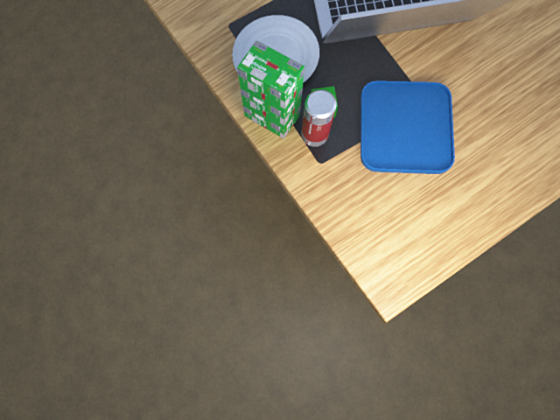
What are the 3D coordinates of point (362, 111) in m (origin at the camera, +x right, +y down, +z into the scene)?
(0.161, -0.193, 0.900)

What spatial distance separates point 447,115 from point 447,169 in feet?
0.377

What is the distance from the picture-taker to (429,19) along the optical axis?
88.0 centimetres

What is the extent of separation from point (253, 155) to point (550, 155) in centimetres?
97.9

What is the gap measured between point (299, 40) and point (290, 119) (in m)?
0.201

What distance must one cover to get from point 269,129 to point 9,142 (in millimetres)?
1281

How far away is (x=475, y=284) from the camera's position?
1.544m

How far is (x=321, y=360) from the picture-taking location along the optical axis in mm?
1479

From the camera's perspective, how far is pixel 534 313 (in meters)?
1.522

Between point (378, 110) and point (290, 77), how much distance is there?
25.5 centimetres

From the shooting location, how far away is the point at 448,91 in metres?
0.912

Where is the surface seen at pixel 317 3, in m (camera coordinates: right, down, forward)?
(0.078, -0.438, 0.963)

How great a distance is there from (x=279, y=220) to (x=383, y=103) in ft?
2.465

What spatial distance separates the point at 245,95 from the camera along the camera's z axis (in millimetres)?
818

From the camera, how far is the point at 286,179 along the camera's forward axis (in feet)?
2.883

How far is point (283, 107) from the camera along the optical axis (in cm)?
77.0

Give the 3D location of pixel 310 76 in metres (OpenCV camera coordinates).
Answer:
(0.061, -0.274, 0.934)

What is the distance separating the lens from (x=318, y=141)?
0.865 meters
